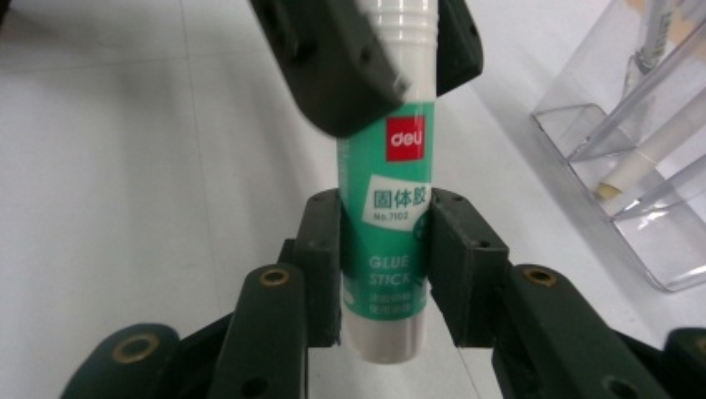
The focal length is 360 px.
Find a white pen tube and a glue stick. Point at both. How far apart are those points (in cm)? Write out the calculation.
White pen tube: at (685, 123), depth ≈ 15.2 cm
Glue stick: at (385, 153), depth ≈ 7.7 cm
Difference across the image ≈ 13.6 cm
Depth difference = 15.2 - 7.7 = 7.5 cm
Straight-line distance = √(difference across the image² + depth difference²) = √(13.6² + 7.5²) = 15.5 cm
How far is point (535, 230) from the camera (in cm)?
18.9
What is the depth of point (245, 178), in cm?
18.5
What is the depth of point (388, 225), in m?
0.079
